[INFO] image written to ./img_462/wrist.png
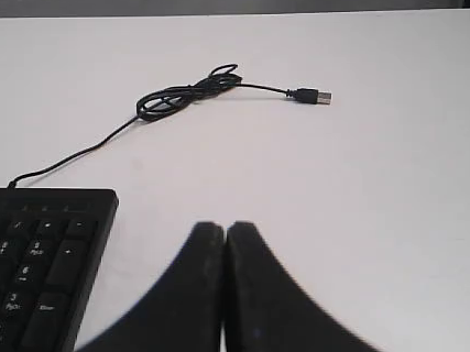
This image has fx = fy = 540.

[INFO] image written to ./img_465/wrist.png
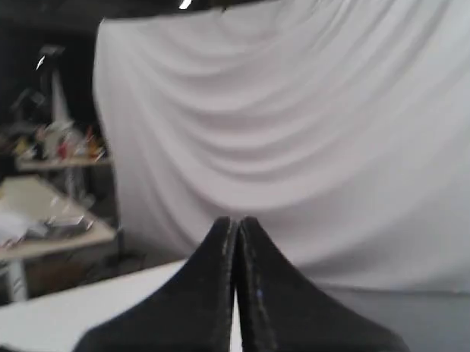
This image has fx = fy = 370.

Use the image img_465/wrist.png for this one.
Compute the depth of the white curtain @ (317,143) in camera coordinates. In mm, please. Around 1281 mm
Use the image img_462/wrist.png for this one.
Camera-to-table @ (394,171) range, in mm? Around 424 mm
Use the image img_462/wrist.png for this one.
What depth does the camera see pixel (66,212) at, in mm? Around 352 mm
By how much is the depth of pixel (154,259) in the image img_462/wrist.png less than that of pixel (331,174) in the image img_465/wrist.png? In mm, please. 900 mm
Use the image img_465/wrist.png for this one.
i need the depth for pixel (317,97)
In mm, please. Around 1261 mm
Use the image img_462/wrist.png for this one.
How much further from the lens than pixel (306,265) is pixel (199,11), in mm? Around 757 mm
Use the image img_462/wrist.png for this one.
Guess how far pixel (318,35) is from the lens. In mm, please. Around 623 mm
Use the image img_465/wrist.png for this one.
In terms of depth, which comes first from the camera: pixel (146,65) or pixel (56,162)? Pixel (146,65)
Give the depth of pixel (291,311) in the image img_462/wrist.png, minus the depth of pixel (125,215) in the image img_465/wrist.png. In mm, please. -2102 mm
